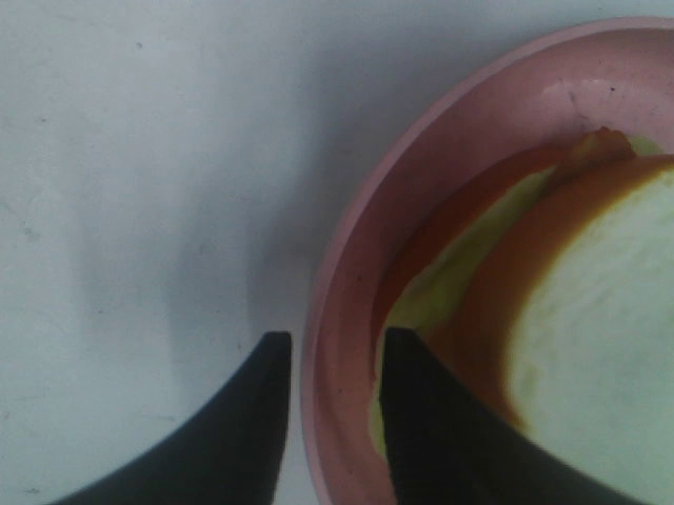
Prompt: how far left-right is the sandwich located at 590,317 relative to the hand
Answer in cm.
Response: 6.7 right

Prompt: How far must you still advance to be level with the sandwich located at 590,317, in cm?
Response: 2.1

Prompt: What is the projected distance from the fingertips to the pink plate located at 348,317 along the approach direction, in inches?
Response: 1.6

